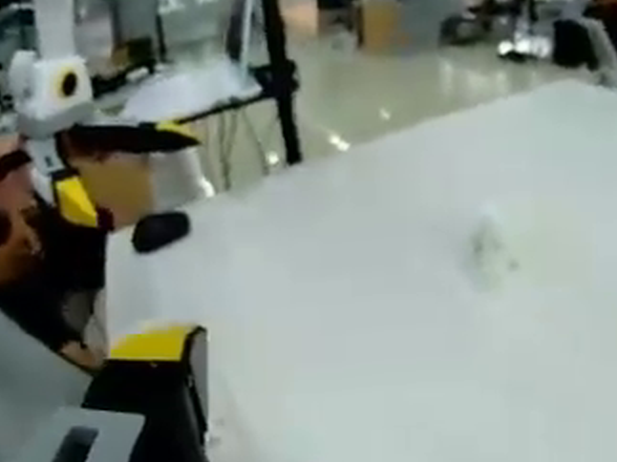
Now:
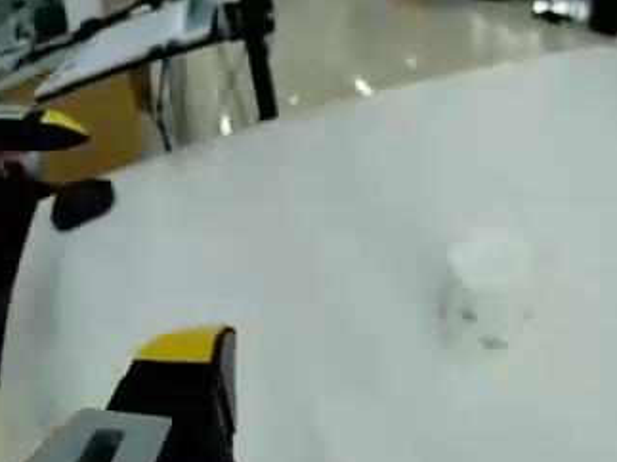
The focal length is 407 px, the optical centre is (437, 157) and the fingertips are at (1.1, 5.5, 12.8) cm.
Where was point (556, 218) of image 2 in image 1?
[542, 205]
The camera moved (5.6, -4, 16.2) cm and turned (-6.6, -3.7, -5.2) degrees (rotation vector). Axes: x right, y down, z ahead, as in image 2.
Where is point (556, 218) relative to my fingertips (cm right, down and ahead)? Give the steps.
Match in image 1: (542, 205)
Lens distortion: small
With the camera's turn undone = (542, 205) rotated by (6.6, 3.7, 5.2) degrees = (567, 169)
Shift in y = 169 - 218 = -49 px
Pixels from centre = 169 - 157 = 12 px
Depth = (focal length * move down - pixels from centre * move ahead) / shift = (407 * (-4) - 12 * 16.2) / (-49) = (-1628 - 194.4) / (-49) = -1822.4 / (-49) = 37.2 cm
Right of the camera ≈ 11.3 cm
Down from the camera ≈ 5.8 cm
From the fingertips = (right, down, depth) - fingertips = (11.3, 5.8, 37.2) - (1.1, 5.5, 12.8) = (10.2, 0.3, 24.4) cm
Between the fingers? no
